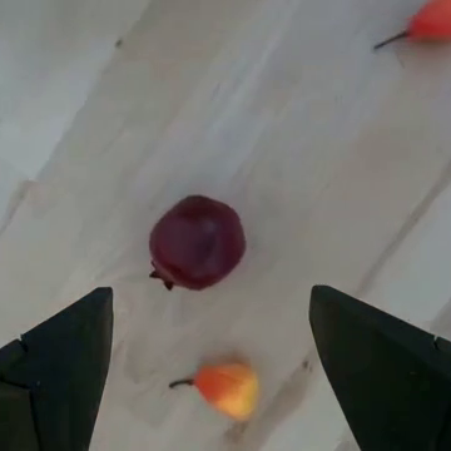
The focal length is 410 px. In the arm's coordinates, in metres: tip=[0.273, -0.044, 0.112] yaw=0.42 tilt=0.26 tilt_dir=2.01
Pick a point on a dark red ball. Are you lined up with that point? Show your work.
Dark red ball: pixel (196, 241)
Going straight down, the gripper lands at: (194, 252)
Offset right in the picture ~ 0.001 m
Offset up in the picture ~ 0.006 m
Picture right, in the arm's axes = (cos(yaw), sin(yaw)) = (cos(0.42), sin(0.42)) = (0.913, 0.408)
Picture up, in the arm's axes = (-sin(yaw), cos(yaw)) = (-0.408, 0.913)
Move = offset right * picture right + offset up * picture up = 0.001 * (0.913, 0.408) + 0.006 * (-0.408, 0.913) = (-0.002, 0.006) m
Goal = tip + move = (0.273, -0.044) + (-0.002, 0.006) = (0.271, -0.038) m
Distance to move = sqrt((-0.002)**2 + 0.006**2) = 0.006 m
Lined up (within 0.02 m)? 0.006 < 0.02, so yes
